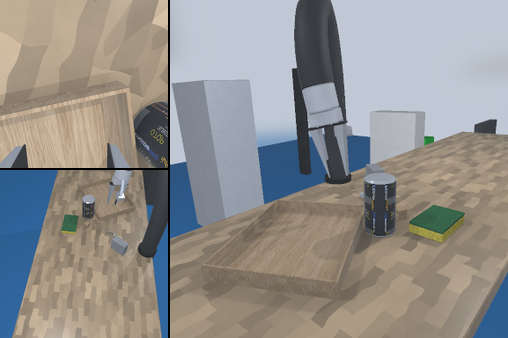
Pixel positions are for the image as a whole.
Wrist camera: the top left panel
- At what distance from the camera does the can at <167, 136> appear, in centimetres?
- 15.6 centimetres or so.
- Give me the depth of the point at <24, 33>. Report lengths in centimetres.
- The depth is 17.1 centimetres.
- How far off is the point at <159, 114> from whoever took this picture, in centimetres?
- Maybe 18.3 centimetres.
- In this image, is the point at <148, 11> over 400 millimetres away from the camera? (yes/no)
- No.
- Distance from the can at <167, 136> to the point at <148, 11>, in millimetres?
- 118 millimetres or so.
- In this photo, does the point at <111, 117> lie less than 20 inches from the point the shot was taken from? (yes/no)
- Yes.
